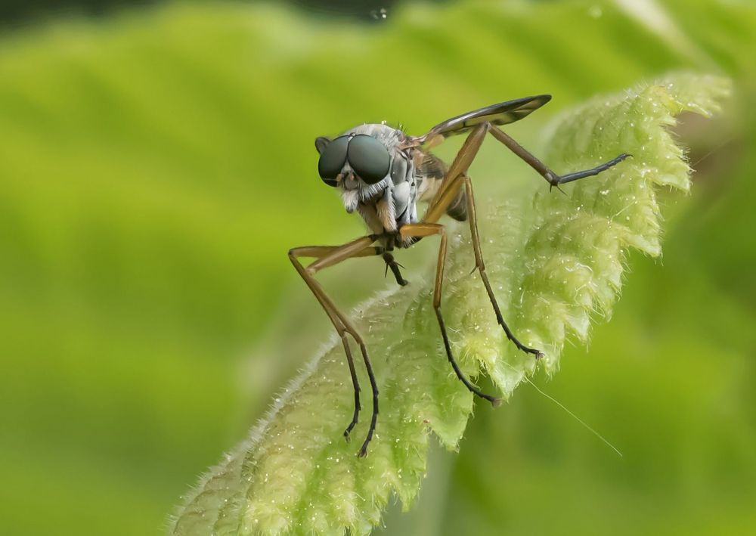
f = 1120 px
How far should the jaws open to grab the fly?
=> 1.0cm.
